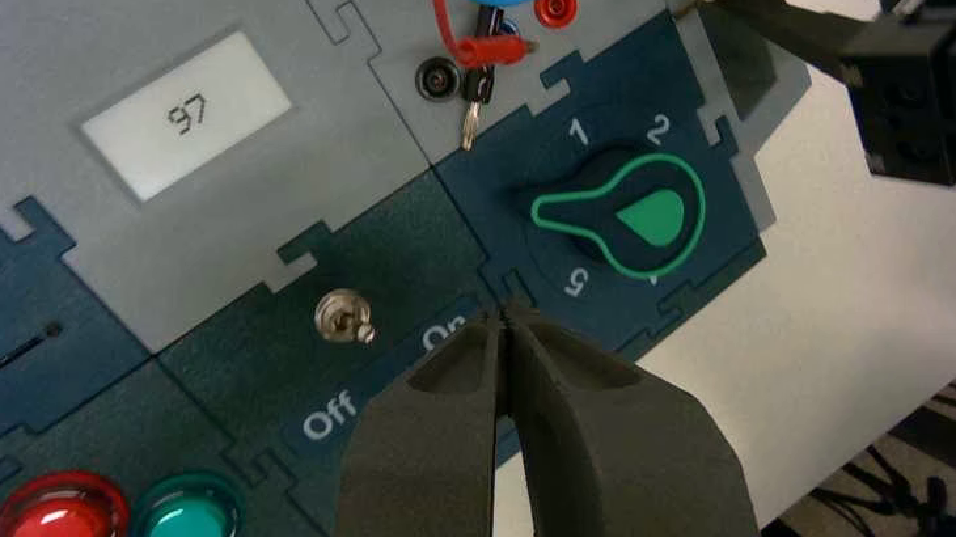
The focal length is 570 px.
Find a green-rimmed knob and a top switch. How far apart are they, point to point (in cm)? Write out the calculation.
Green-rimmed knob: pixel (626, 214), depth ≈ 18.4 cm
Top switch: pixel (343, 317), depth ≈ 18.0 cm
Offset across the image ≈ 9.6 cm
Depth offset = 18.4 − 18.0 = 0.4 cm
Total distance = √(offset across the image² + depth offset²) = √(9.6² + 0.4²) = 9.6 cm
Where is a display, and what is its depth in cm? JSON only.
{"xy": [186, 117], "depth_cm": 15.7}
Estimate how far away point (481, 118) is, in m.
0.18
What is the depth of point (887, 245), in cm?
37.2
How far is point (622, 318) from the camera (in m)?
0.22
